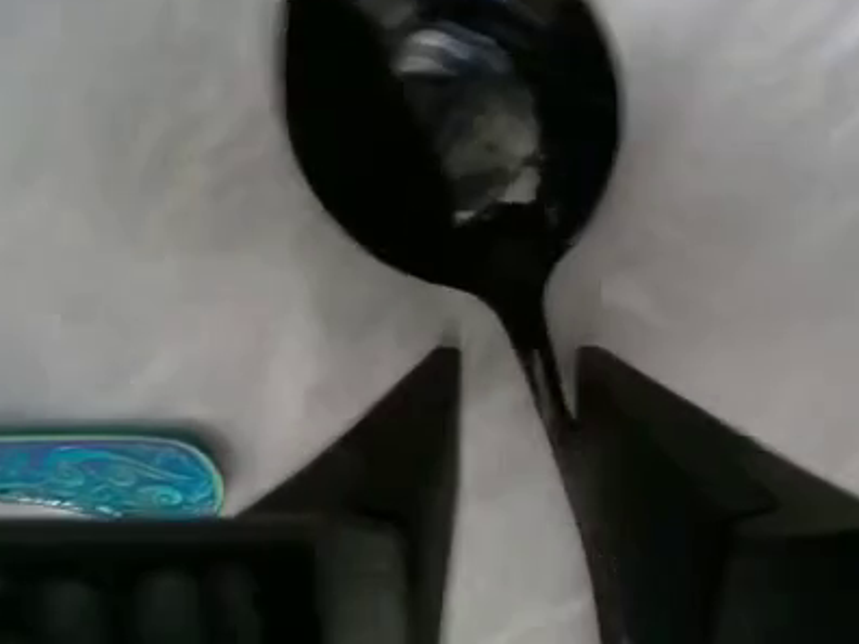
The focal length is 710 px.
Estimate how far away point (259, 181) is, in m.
0.088
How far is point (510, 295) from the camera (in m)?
0.093
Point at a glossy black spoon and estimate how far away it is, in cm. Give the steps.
Pixel: (454, 109)
Endpoints: (368, 248), (596, 26)
Size in pixels = √((596 − 368)² + (248 − 26)²) = 318 px
Physical size ≈ 3.8 cm
Distance from the camera = focal length × physical size / size in pixels = 710 × 3.8 / 318 = 8.5 cm
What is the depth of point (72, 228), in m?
0.088
